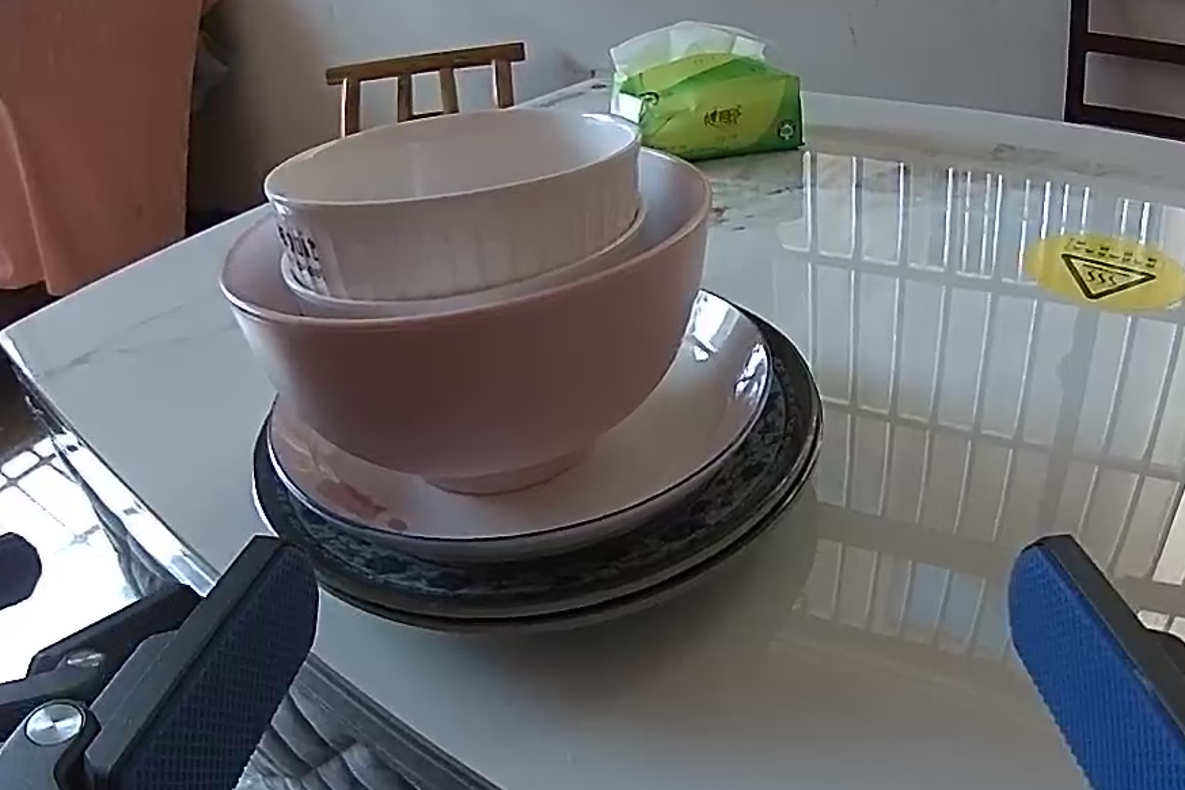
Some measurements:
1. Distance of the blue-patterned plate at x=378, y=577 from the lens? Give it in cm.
The depth is 21.0 centimeters.
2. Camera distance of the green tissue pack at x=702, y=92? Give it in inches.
The depth is 23.0 inches.
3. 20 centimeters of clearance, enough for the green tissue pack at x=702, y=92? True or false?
true
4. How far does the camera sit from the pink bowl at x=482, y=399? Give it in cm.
I'd say 19.1 centimeters.
